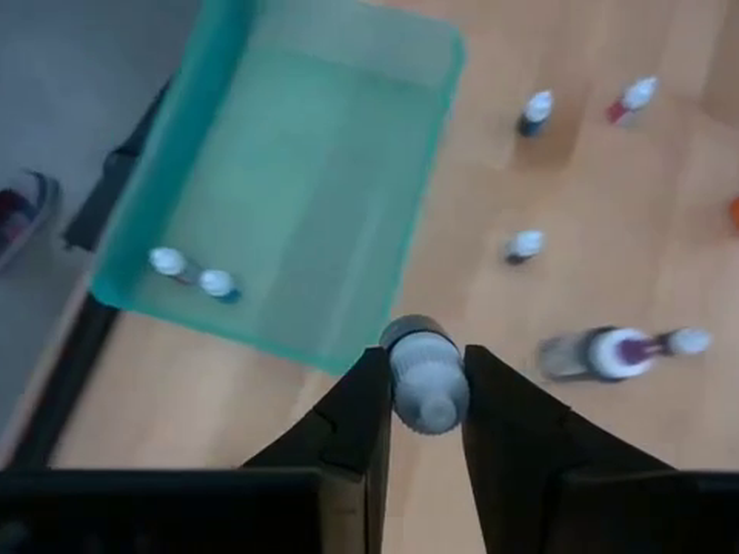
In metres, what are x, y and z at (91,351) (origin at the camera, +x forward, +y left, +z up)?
(0.359, 0.198, -0.053)

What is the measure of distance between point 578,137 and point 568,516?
0.405m

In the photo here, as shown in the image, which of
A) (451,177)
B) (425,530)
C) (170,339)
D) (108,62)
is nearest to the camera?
(425,530)

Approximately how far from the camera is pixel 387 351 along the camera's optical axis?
0.102m

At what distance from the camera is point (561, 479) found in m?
0.061

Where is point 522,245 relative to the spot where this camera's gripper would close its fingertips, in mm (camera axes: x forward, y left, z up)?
(240, -95, 42)

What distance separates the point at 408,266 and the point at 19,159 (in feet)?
4.390

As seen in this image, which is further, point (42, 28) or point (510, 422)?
point (42, 28)

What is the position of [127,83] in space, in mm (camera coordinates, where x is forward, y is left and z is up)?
(1348, 649, 518)

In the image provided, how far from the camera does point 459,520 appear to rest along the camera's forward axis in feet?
1.123

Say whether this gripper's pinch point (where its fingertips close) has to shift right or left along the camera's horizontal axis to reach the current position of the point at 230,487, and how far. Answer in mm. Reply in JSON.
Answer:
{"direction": "left", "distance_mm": 23}

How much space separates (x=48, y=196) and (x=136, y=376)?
1134 mm

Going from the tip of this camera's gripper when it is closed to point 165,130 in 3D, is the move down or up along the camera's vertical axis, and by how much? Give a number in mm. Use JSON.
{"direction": "up", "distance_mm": 120}

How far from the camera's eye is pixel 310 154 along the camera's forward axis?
400 mm

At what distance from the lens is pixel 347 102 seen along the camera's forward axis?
0.410 metres

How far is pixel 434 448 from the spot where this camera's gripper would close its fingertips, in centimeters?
26.6

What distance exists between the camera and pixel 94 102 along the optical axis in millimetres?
1335

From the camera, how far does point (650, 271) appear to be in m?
0.384

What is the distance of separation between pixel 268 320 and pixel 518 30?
0.326m

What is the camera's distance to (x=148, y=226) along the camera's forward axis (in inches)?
14.18

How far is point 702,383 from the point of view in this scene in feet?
1.198

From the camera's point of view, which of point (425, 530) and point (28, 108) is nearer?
point (425, 530)

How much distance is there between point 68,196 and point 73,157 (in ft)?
0.349

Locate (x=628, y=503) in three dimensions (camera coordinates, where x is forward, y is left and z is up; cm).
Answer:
(4.7, -2.5, -2.2)

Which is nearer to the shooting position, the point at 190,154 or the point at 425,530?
the point at 425,530

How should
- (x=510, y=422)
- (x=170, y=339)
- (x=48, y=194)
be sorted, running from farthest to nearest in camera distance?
1. (x=48, y=194)
2. (x=170, y=339)
3. (x=510, y=422)

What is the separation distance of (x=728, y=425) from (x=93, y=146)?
1.438 meters
